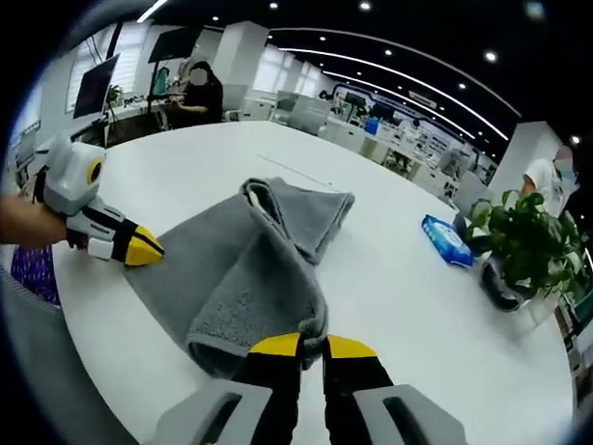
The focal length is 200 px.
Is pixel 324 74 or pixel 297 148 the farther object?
pixel 324 74

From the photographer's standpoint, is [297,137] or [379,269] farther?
[297,137]

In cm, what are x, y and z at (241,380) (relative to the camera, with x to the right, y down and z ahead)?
(-2.2, 5.8, 5.7)

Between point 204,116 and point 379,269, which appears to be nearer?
point 379,269

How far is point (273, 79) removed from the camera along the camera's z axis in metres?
4.443

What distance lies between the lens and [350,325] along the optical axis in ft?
0.663

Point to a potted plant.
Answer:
(522, 244)

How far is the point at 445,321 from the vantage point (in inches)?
8.99

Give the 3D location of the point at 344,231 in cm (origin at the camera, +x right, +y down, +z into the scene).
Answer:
(8.6, 1.5, 35.9)

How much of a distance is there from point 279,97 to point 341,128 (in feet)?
3.036

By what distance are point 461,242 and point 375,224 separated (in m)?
0.265

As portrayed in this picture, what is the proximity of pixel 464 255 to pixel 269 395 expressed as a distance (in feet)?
1.707

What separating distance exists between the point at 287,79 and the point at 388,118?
301.3cm

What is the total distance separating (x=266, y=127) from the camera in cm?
97.6

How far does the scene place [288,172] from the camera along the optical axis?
1.706 ft

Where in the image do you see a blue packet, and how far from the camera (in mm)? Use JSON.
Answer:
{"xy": [445, 239], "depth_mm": 397}

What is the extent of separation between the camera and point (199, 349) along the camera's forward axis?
136mm

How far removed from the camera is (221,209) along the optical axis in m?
0.312

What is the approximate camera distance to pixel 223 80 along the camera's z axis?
9.866 feet

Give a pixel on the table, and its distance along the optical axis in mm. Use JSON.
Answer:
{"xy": [397, 311], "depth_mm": 233}

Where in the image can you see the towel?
(252,267)
